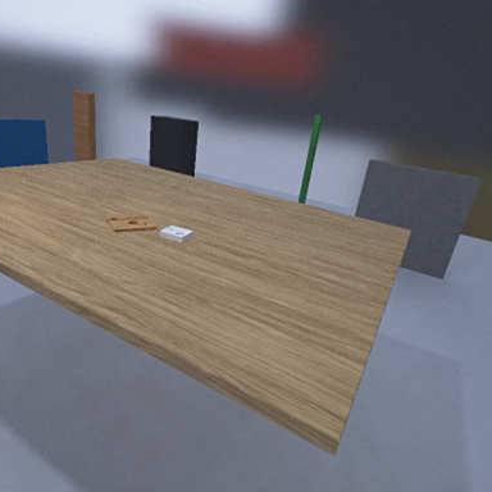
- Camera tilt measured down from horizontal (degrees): 22°
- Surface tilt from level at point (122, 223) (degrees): 2°
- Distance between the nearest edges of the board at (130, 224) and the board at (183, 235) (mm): 37 mm
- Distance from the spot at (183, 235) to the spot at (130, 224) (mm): 174 mm
